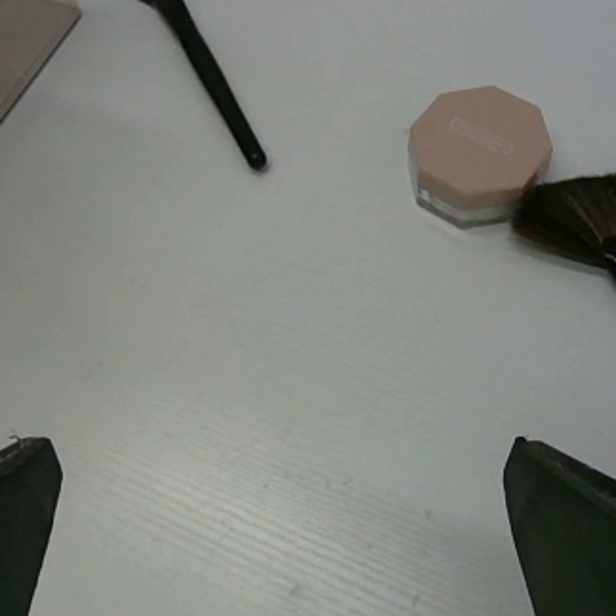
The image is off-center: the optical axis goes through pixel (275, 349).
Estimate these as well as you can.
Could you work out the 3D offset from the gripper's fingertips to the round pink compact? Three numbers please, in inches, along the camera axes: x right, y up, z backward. (3.8, 4.5, -8.0)
